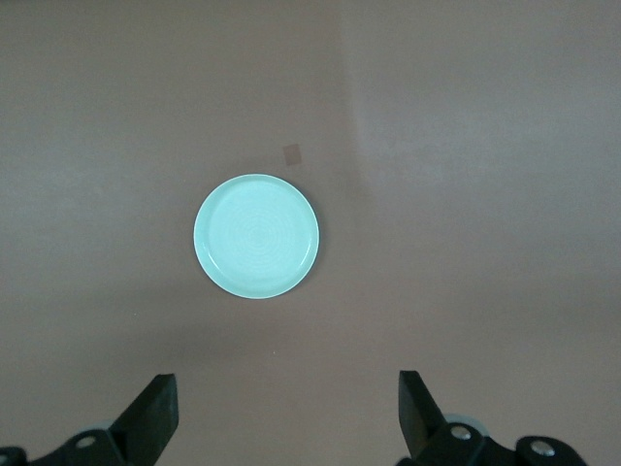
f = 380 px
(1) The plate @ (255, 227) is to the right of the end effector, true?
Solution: no
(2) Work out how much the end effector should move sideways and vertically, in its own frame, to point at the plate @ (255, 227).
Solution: 7.8 cm to the left, 4.1 cm up
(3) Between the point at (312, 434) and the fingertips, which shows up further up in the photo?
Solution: the fingertips
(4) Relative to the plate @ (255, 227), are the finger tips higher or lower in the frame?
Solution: lower
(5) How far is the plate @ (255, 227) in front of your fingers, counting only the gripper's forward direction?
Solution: 41.1 cm
